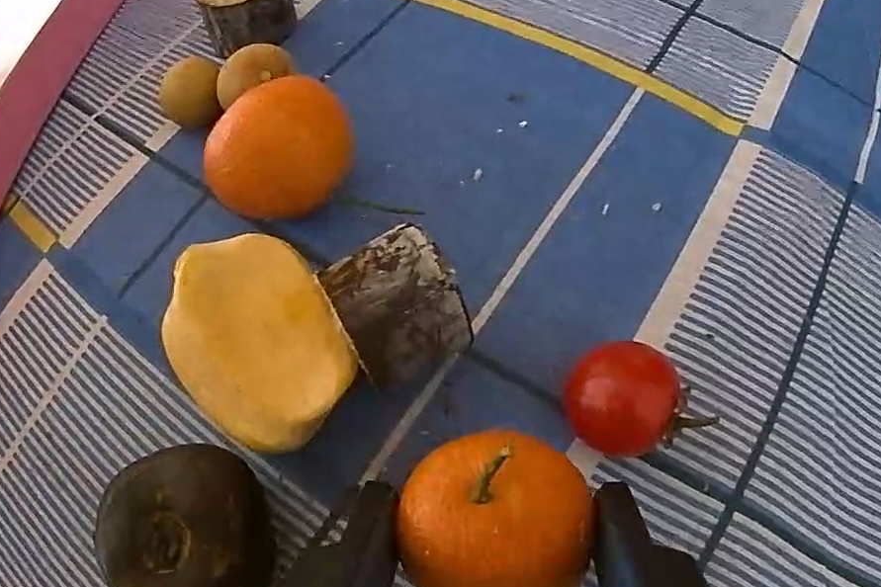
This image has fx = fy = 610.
If we want the small orange at (279, 151) and the red tomato at (625, 392) less likely to touch, which way should the small orange at (279, 151) be nudged sideways in the picture, right or left?
=> left
If the arm is centered on the red tomato at (625, 392) and needs to be centered on the small orange at (279, 151), does it move right or left in the camera view?
=> left
